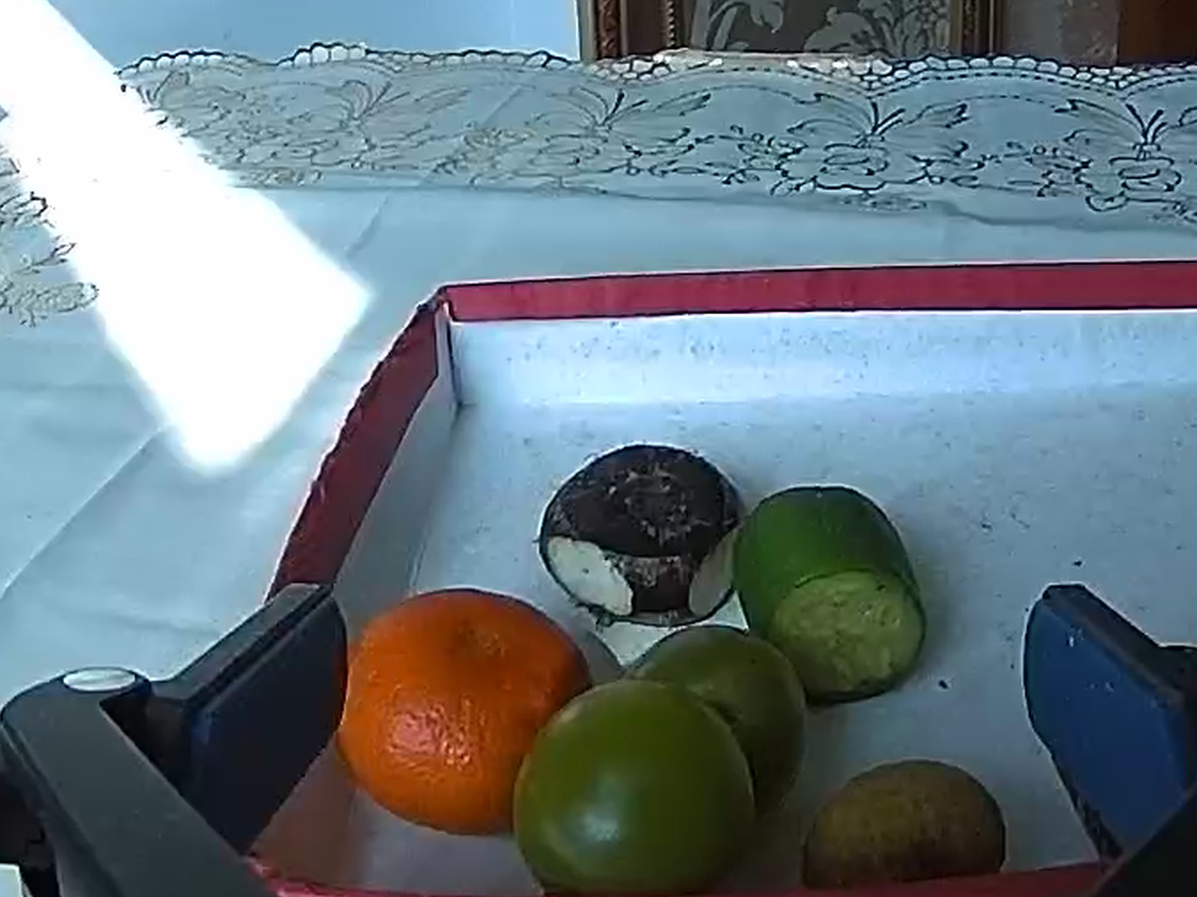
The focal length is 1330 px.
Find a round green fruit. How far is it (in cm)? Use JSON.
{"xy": [637, 784], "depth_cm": 17.1}
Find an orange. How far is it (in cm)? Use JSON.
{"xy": [460, 679], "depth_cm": 19.8}
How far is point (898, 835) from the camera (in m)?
0.18
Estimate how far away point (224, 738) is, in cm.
10.5
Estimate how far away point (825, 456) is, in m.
0.32
